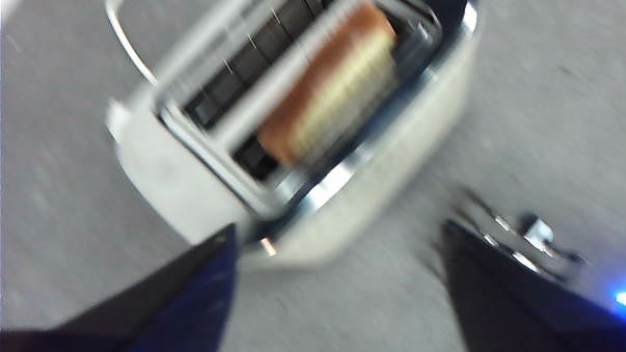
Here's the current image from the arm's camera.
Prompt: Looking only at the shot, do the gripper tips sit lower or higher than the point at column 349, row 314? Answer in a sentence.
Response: In the shot, the gripper tips appear higher than the point at column 349, row 314.

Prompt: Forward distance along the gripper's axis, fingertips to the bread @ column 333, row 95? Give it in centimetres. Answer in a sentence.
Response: The bread @ column 333, row 95 lies ahead of the gripper tips, along the gripper axis, by 16.4 cm.

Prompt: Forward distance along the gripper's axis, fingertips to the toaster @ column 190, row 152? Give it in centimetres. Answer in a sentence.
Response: The toaster @ column 190, row 152 lies ahead of the gripper tips, along the gripper axis, by 16.9 cm.

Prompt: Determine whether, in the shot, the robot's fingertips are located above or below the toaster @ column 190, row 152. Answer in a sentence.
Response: In the shot, the robot's fingertips are below the toaster @ column 190, row 152.

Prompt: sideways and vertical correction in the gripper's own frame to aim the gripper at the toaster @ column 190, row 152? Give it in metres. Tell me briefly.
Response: Go 0.097 m to the left and 0.042 m down.

